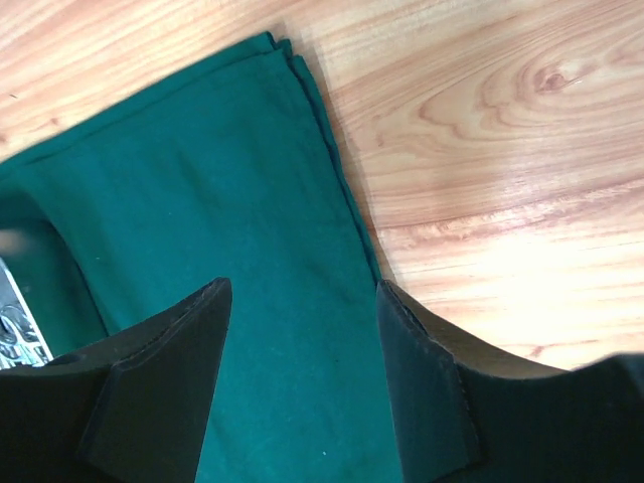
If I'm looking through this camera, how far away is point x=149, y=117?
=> 210 millimetres
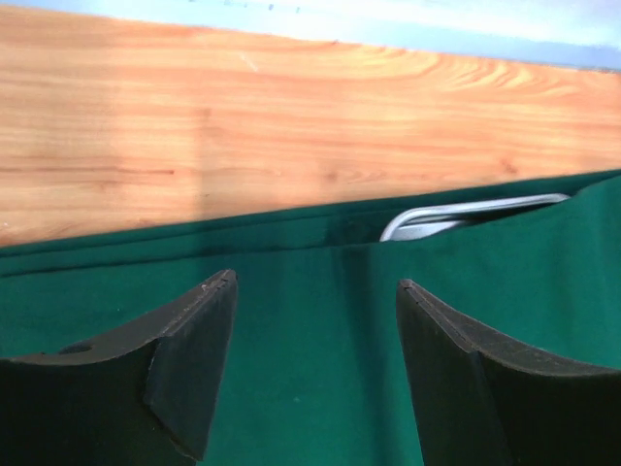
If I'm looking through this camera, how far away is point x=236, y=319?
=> 233 millimetres
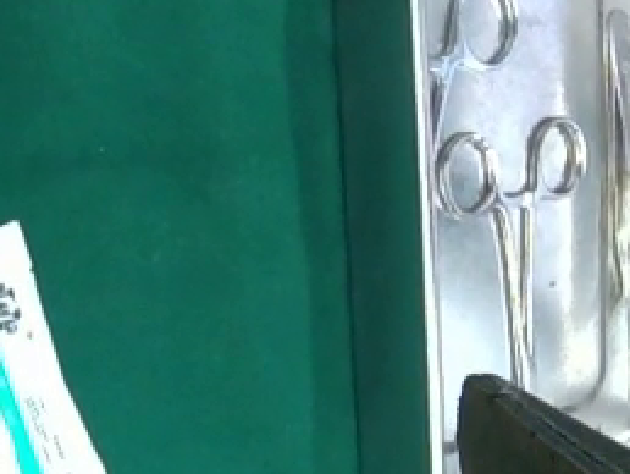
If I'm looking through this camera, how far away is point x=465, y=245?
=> 335 millimetres
